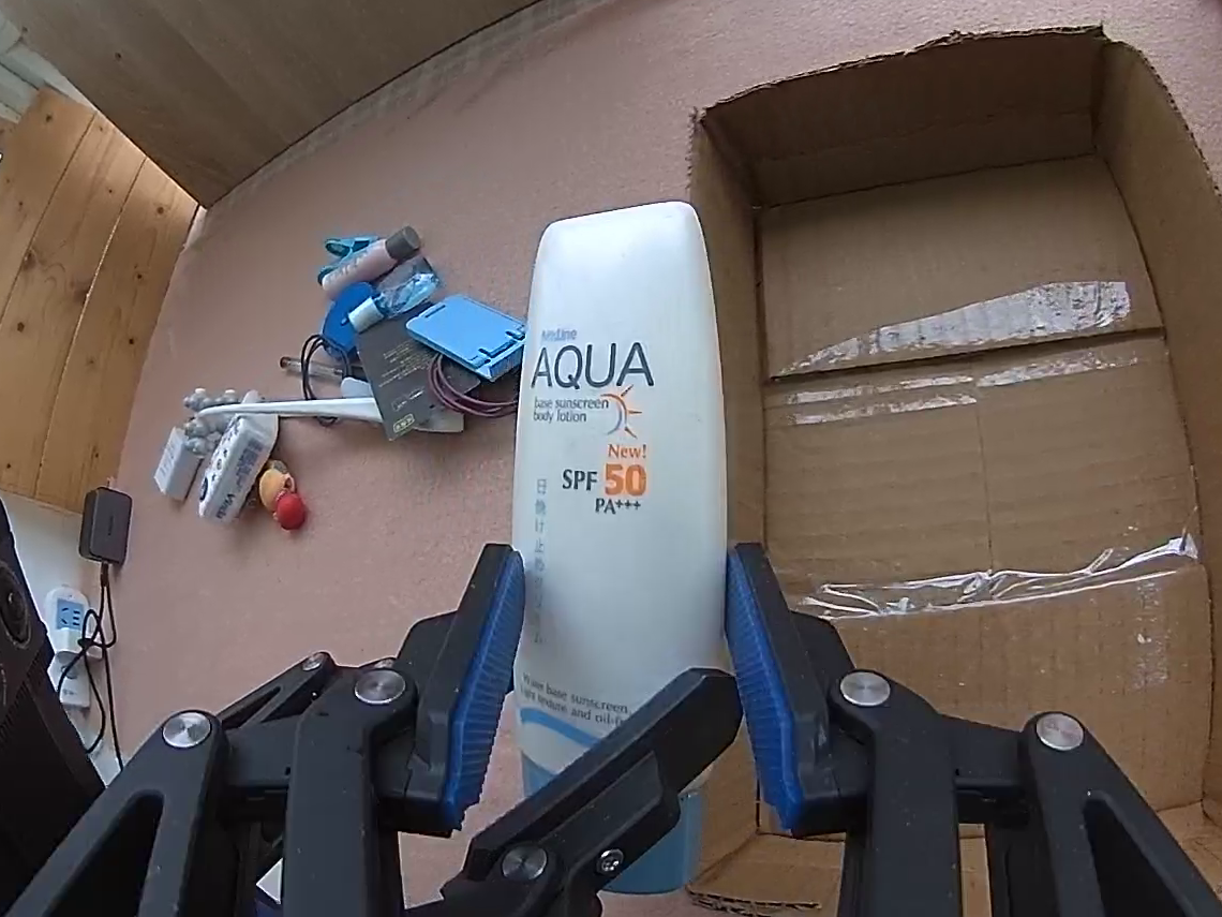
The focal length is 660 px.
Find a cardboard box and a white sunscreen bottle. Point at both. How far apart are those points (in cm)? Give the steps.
Cardboard box: at (1012, 424), depth ≈ 19.2 cm
White sunscreen bottle: at (619, 428), depth ≈ 10.8 cm
Difference in the image plane ≈ 13.1 cm
Depth difference = 19.2 − 10.8 = 8.4 cm
Straight-line distance = √(difference in the image plane² + depth difference²) = √(13.1² + 8.4²) = 15.6 cm
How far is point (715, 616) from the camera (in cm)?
10.7
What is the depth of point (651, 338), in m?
0.108
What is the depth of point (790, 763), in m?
0.065
